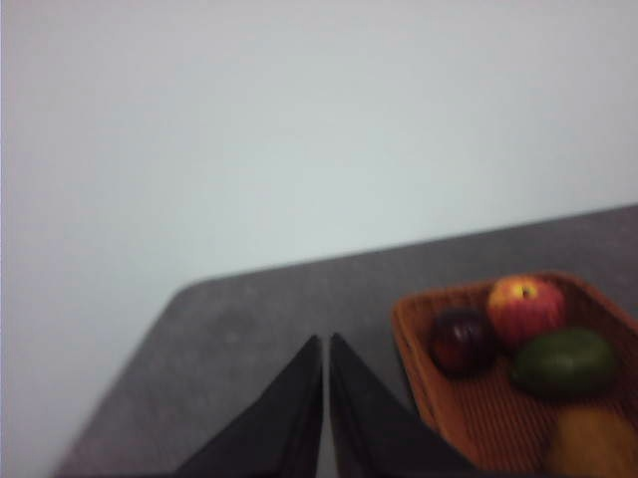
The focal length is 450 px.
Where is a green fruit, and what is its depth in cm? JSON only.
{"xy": [570, 362], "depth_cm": 35.6}
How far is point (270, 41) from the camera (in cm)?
64.6
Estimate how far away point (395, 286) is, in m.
0.641
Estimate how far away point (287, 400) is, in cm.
8.8
